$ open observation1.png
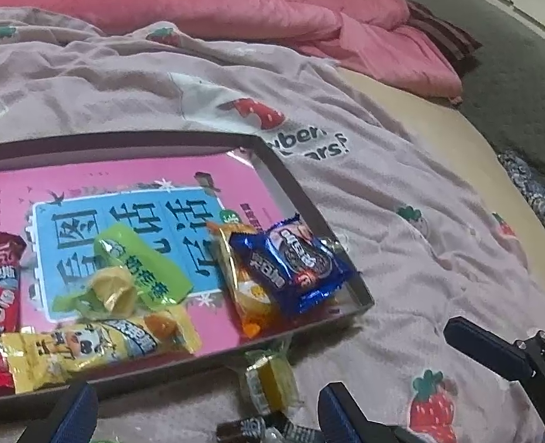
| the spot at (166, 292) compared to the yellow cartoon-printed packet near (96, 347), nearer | the yellow cartoon-printed packet near (96, 347) |
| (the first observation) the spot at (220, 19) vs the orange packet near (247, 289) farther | the spot at (220, 19) |
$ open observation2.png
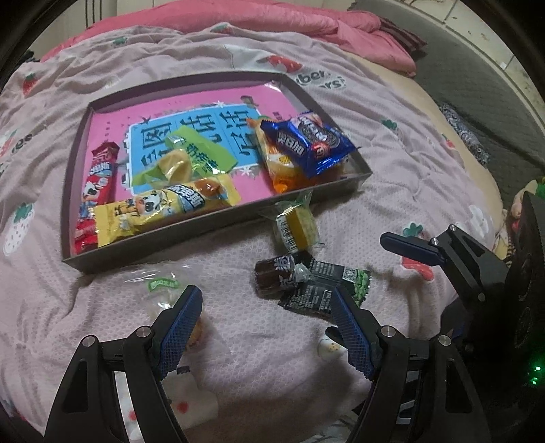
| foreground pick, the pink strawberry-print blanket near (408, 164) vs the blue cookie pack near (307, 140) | the blue cookie pack |
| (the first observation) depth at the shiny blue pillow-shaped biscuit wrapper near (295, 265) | 241 millimeters |
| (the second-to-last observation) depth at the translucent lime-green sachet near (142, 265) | 240 millimeters |
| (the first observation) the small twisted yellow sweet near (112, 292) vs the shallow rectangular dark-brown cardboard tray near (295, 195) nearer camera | the small twisted yellow sweet |
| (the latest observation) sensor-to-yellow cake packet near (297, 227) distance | 161 millimeters |
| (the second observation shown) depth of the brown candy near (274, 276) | 151 millimeters |
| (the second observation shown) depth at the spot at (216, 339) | 135 millimeters |
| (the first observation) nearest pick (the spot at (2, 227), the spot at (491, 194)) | the spot at (2, 227) |
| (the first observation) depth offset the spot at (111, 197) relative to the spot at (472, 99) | -1118 millimeters |
